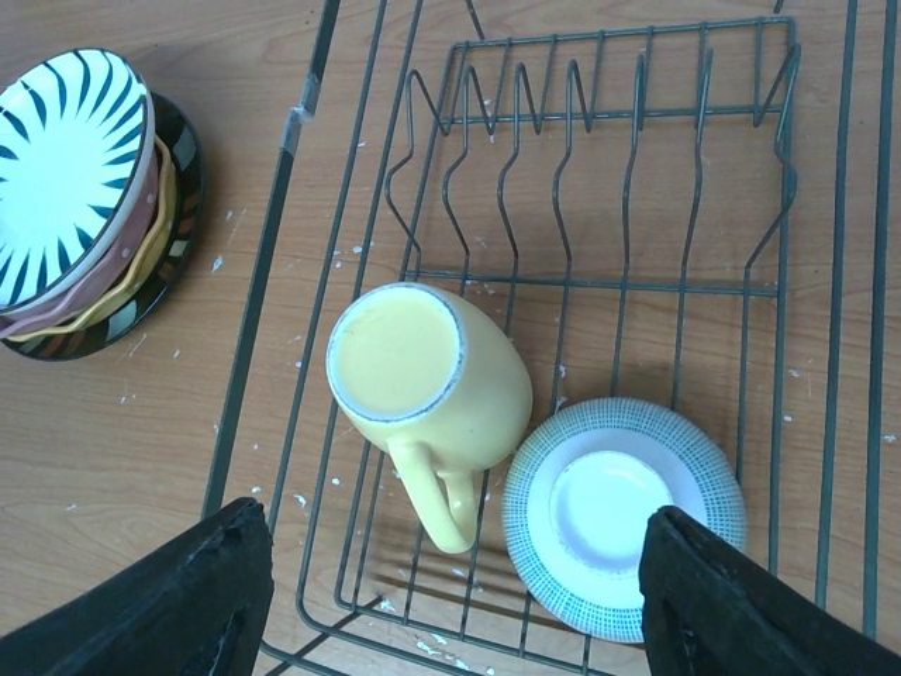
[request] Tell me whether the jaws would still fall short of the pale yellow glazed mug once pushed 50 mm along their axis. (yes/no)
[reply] yes
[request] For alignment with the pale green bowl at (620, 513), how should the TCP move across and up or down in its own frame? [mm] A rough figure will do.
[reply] right: 63 mm; down: 87 mm
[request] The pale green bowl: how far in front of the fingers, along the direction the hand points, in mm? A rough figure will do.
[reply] 88 mm
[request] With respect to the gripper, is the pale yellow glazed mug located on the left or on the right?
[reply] left
